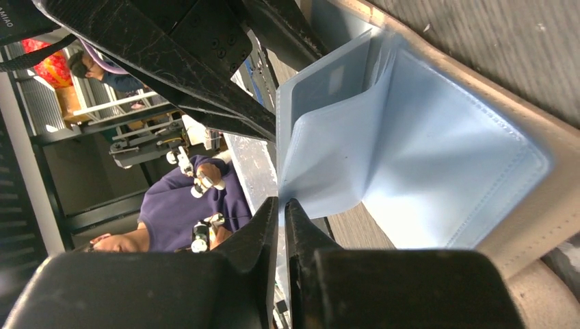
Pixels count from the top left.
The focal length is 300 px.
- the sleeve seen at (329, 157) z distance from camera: 5.0 in.
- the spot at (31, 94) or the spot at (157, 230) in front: The spot at (157, 230).
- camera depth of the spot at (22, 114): 124.3 in.
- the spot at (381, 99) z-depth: 4.7 in.
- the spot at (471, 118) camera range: 3.7 in.
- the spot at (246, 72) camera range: 13.9 in.
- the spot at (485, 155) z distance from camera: 3.7 in.
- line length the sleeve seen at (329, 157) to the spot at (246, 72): 10.2 in.
